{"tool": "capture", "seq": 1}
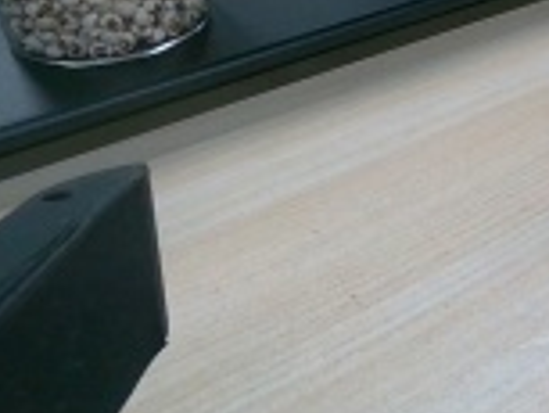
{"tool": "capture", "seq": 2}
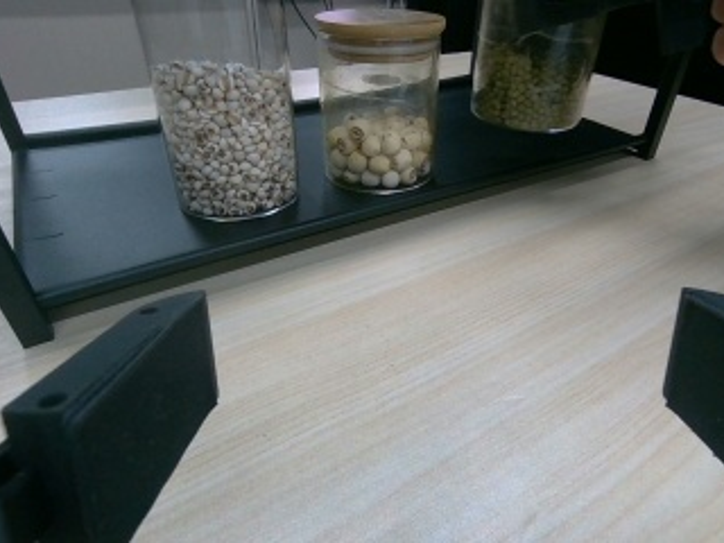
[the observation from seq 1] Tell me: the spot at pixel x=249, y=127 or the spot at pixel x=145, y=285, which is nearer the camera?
the spot at pixel x=145, y=285
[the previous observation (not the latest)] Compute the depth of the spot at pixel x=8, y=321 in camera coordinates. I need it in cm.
7.1 cm
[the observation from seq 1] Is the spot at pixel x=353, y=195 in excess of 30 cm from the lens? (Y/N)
N
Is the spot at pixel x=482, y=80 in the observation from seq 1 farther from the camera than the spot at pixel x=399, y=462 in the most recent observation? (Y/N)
Y
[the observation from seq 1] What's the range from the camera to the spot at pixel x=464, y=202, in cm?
19.7 cm
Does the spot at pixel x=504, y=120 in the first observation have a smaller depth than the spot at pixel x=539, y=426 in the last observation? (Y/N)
N
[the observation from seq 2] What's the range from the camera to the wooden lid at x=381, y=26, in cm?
23.9 cm
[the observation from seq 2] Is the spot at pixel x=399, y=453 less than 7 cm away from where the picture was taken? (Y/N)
N
